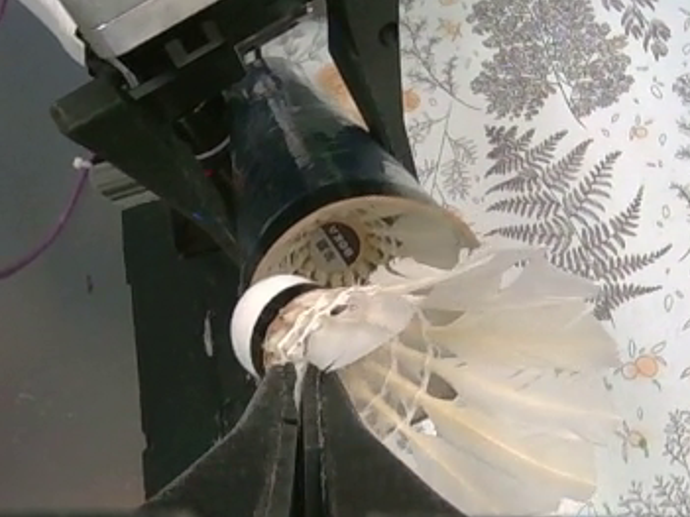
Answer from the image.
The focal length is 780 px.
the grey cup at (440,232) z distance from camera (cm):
grey cup not visible
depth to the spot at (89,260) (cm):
58.1
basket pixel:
not in view
